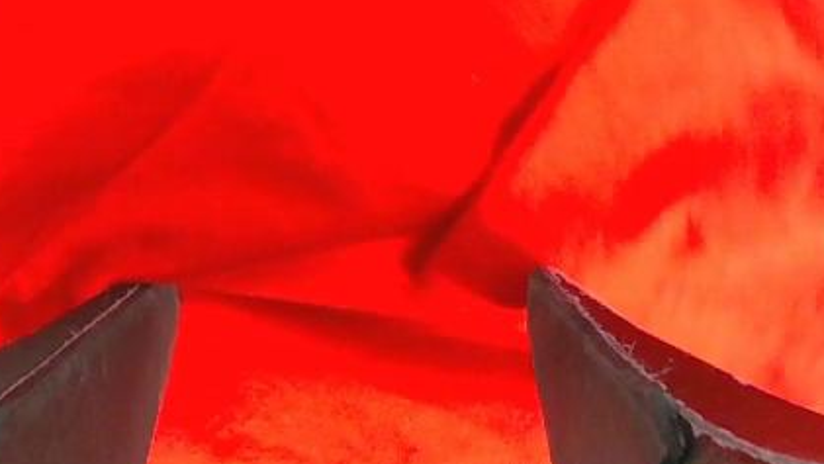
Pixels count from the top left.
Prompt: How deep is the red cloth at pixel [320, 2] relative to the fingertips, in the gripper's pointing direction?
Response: 0.8 inches

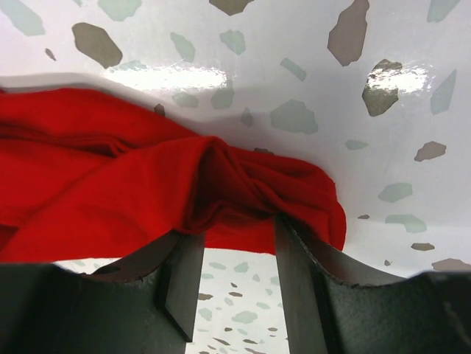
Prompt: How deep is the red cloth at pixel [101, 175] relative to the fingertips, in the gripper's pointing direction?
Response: 0.4 inches

